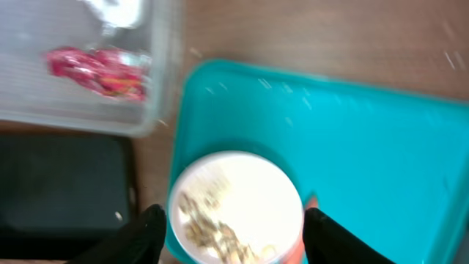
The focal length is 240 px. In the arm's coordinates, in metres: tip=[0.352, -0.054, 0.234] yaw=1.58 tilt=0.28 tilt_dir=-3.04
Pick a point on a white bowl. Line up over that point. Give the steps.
White bowl: at (261, 207)
Spot straight below the gripper: (239, 126)
Offset right in the picture ≈ 0.033 m
Offset up in the picture ≈ -0.117 m
Picture right, in the arm's axes = (cos(yaw), sin(yaw)) = (cos(1.58), sin(1.58)) = (-0.009, 1.000)
Picture up, in the arm's axes = (-sin(yaw), cos(yaw)) = (-1.000, -0.009)
Move = offset right × picture right + offset up × picture up = 0.033 × (-0.009, 1.000) + (-0.117) × (-1.000, -0.009) = (0.117, 0.034) m
Target = tip + move = (0.352, -0.054) + (0.117, 0.034) = (0.469, -0.020) m
Distance to move = √(0.117² + 0.034²) = 0.122 m
Lined up already (within 0.02 m)? 0.122 ≥ 0.02, so no
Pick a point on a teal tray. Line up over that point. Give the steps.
Teal tray: at (365, 142)
Spot straight below the gripper: (239, 126)
Offset right in the picture ≈ 0.174 m
Offset up in the picture ≈ -0.021 m
Picture right, in the arm's axes = (cos(yaw), sin(yaw)) = (cos(1.58), sin(1.58)) = (-0.009, 1.000)
Picture up, in the arm's axes = (-sin(yaw), cos(yaw)) = (-1.000, -0.009)
Move = offset right × picture right + offset up × picture up = 0.174 × (-0.009, 1.000) + (-0.021) × (-1.000, -0.009) = (0.019, 0.174) m
Target = tip + move = (0.352, -0.054) + (0.019, 0.174) = (0.371, 0.120) m
Distance to move = √(0.019² + 0.174²) = 0.175 m
Lined up already (within 0.02 m)? 0.175 ≥ 0.02, so no
